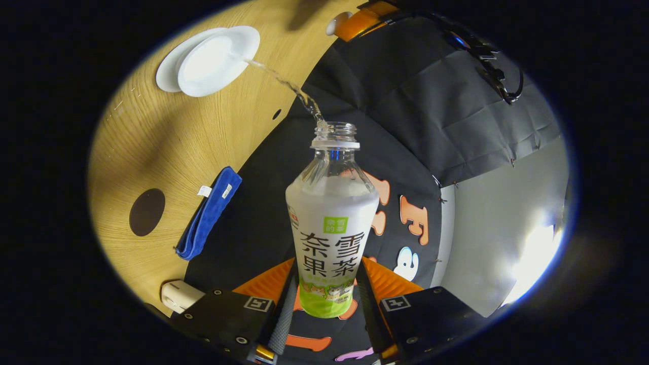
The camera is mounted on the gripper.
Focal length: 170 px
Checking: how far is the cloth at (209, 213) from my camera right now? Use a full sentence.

The distance between the camera and the cloth at (209, 213) comes out to 31.4cm.

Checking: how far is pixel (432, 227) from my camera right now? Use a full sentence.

The distance between the camera and pixel (432, 227) comes out to 94.6cm.

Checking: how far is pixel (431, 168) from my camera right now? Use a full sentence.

The distance between the camera and pixel (431, 168) comes out to 107.0cm.

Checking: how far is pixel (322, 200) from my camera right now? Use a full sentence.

The distance between the camera and pixel (322, 200) comes out to 7.8cm.

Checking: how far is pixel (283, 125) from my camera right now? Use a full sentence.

The distance between the camera and pixel (283, 125) comes out to 63.0cm.

